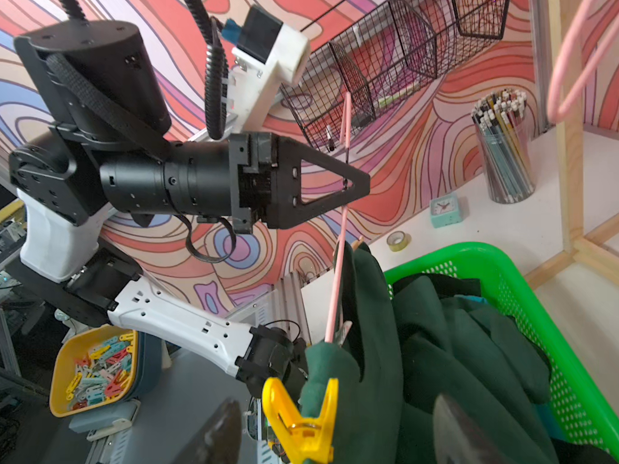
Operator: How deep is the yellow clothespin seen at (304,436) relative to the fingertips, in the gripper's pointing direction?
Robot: 1.1 cm
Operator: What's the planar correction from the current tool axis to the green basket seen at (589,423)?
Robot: 22.3 cm right; 17.5 cm down
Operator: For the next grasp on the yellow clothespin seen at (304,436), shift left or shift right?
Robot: Left
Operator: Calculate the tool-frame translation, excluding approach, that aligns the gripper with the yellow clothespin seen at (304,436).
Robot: 1.9 cm left; 2.7 cm down
